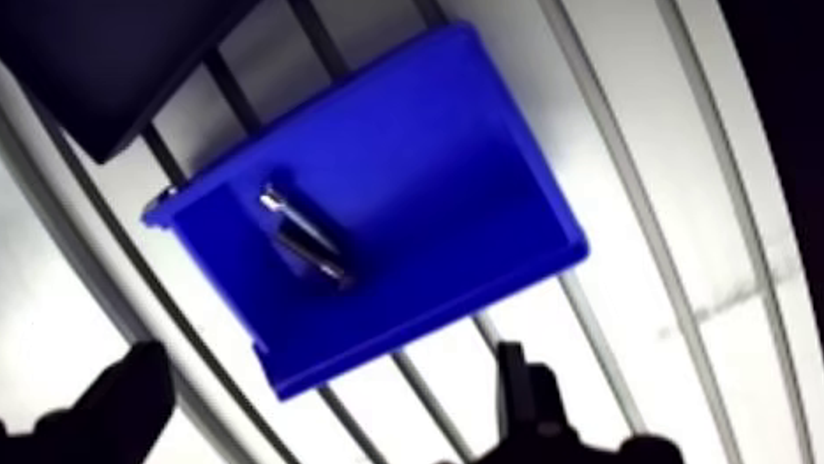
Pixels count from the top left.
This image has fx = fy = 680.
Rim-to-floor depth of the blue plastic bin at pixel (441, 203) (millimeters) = 72mm
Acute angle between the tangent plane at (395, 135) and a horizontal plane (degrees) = 2°
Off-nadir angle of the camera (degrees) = 22°
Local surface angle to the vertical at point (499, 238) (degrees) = 3°
